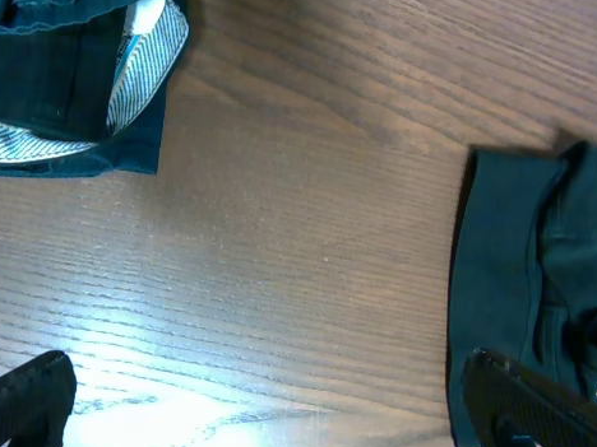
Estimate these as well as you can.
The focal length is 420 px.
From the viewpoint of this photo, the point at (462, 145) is 29.6 cm away.
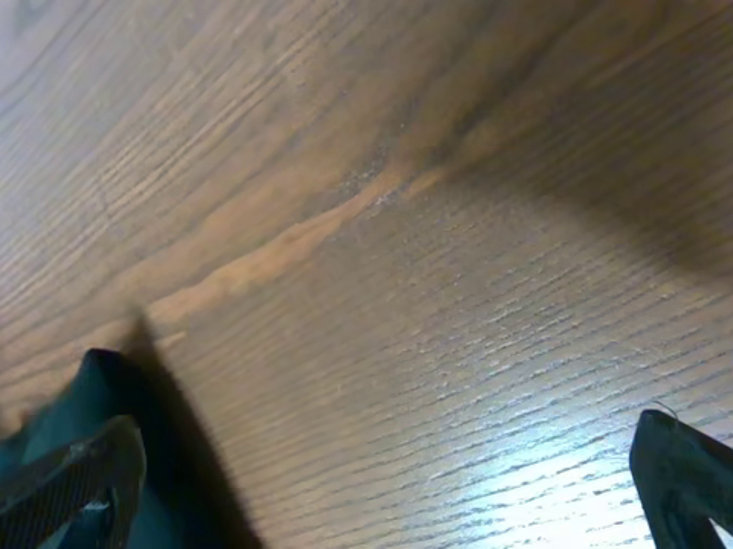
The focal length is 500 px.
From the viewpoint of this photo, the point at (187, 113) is 25.6 cm away.
